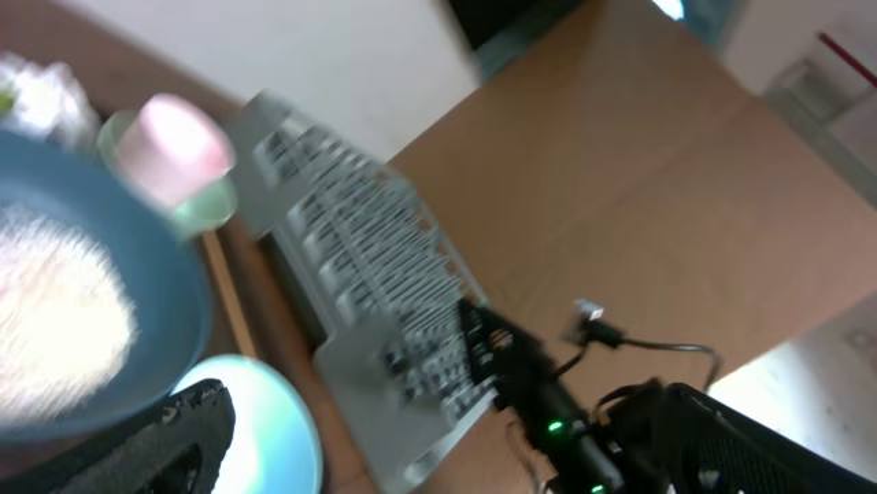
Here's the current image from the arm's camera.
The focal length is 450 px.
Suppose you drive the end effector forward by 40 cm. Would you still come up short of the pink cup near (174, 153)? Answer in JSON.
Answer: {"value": false}
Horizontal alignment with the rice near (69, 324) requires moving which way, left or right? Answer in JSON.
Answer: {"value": "left"}
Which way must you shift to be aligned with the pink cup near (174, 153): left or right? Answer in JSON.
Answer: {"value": "left"}
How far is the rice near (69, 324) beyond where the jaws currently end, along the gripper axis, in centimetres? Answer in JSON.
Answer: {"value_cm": 15.8}
